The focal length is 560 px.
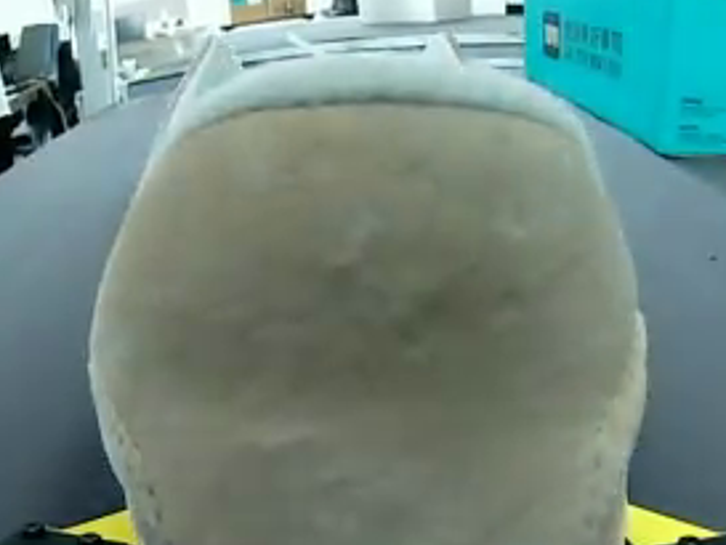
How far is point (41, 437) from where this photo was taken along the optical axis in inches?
6.98

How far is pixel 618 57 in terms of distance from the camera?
439 mm

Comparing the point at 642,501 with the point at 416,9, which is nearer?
the point at 642,501

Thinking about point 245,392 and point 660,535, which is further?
point 660,535

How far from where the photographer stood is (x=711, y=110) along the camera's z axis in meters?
0.369

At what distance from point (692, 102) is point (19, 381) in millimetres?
471

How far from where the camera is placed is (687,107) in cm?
36.9

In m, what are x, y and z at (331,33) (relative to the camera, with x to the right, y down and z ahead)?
(-0.104, -0.737, 1.611)

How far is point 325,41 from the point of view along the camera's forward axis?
1.399 meters

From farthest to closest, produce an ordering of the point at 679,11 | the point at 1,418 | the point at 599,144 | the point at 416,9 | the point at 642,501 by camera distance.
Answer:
the point at 416,9, the point at 599,144, the point at 679,11, the point at 1,418, the point at 642,501

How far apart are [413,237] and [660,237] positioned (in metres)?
0.268

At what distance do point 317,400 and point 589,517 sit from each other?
0.036m

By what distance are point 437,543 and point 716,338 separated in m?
0.192

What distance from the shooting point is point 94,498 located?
0.498 ft

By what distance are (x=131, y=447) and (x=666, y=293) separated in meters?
0.233

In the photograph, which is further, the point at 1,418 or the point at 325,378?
the point at 1,418

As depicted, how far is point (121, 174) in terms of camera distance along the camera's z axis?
46.9 centimetres

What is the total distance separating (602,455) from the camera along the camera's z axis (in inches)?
2.32

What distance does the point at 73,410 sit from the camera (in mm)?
190

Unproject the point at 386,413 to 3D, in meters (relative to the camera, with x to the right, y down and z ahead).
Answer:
(0.002, 0.014, 0.055)

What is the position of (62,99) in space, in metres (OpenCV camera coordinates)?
(-1.470, -0.852, 2.358)

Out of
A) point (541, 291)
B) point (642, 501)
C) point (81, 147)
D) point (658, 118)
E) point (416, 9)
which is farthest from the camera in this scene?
point (416, 9)

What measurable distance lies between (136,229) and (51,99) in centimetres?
252.5
